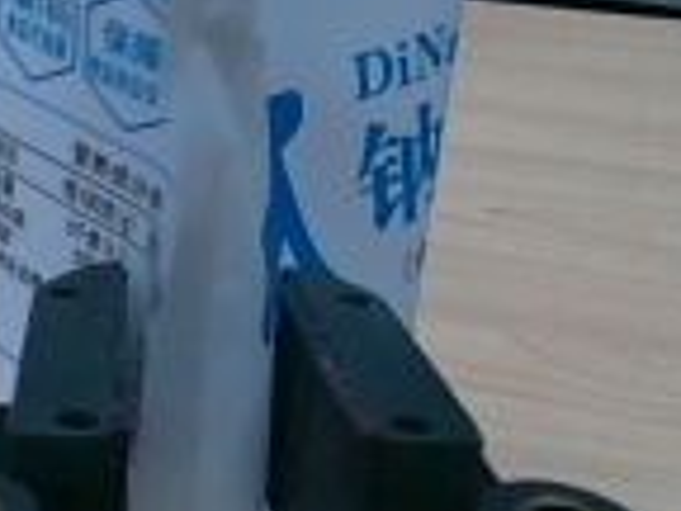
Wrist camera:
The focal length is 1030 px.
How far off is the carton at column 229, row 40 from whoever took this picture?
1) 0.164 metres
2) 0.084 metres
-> 2
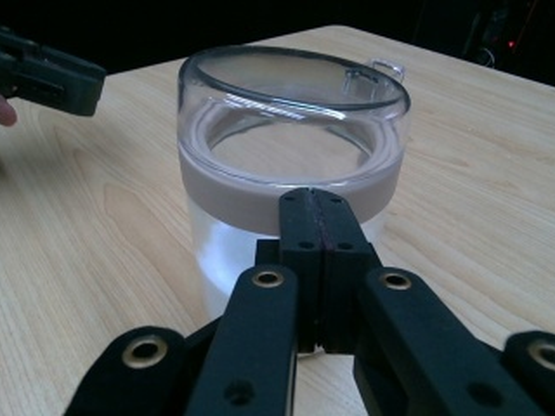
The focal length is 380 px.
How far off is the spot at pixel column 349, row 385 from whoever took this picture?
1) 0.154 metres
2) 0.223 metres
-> 1
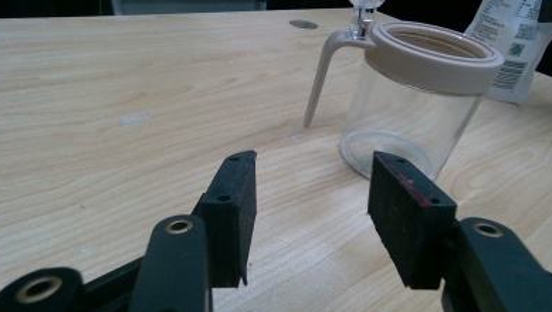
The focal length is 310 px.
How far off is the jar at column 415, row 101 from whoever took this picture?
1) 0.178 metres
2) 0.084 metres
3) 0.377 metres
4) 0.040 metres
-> 1
